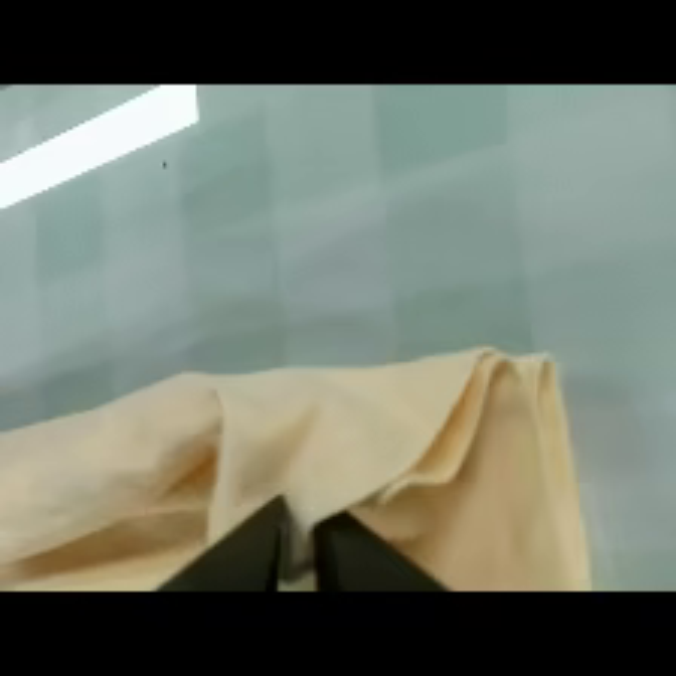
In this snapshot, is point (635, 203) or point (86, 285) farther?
point (86, 285)

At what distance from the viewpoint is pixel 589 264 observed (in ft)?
0.592

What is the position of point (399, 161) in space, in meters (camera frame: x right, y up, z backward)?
(0.032, 0.064, -0.208)

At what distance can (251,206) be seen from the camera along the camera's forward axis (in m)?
0.235

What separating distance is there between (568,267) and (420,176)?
2.01 inches

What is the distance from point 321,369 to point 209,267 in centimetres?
5.9

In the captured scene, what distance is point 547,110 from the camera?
0.187 m

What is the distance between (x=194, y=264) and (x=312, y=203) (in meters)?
0.050

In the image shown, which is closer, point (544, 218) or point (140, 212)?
point (544, 218)

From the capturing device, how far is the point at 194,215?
247mm

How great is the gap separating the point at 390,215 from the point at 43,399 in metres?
0.164

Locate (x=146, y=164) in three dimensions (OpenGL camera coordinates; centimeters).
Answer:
(-5.5, 7.9, -25.9)

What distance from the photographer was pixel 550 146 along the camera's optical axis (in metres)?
0.186

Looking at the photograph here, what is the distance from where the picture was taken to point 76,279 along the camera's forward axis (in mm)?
276

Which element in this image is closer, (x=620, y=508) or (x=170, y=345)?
(x=620, y=508)

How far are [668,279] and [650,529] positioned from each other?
0.063 m

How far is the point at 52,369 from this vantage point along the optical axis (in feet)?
0.928

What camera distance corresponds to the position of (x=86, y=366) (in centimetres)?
27.4

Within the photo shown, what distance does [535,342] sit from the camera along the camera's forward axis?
0.187 metres

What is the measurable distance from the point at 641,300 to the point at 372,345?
0.074 m

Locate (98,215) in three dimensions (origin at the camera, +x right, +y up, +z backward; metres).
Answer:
(-0.077, 0.063, -0.271)
